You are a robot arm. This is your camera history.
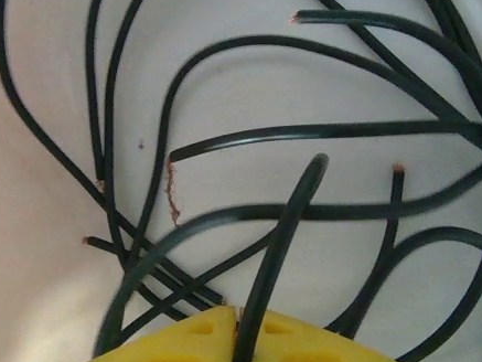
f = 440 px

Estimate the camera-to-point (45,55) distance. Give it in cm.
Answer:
13.6 cm
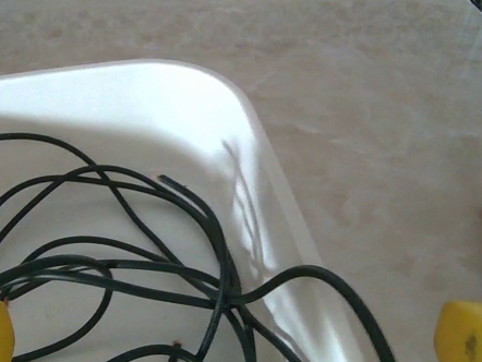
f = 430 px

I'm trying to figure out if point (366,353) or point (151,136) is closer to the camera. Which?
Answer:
point (366,353)
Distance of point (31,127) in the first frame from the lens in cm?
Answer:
13.0 cm
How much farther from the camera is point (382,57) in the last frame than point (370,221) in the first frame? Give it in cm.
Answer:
19.2 cm
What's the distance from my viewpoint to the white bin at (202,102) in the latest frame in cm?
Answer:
19.1 cm
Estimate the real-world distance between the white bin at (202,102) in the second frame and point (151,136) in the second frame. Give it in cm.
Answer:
3.7 cm
